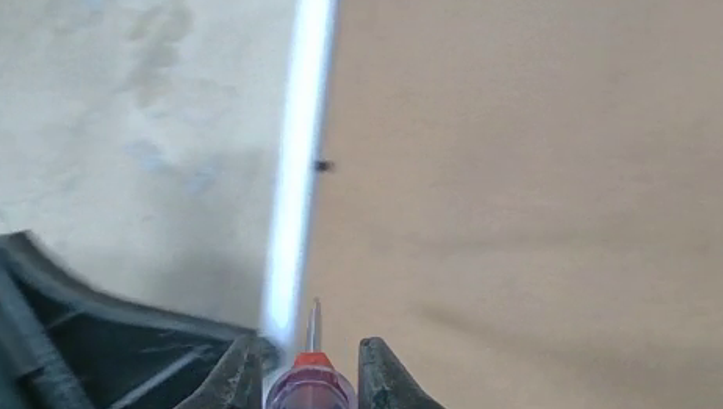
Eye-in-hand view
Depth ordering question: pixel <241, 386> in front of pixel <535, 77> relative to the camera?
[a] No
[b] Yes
[b]
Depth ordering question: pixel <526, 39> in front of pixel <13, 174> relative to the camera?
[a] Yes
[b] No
[a]
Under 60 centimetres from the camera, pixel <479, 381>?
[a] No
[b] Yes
[b]
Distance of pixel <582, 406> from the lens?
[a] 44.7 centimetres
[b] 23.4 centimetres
[b]
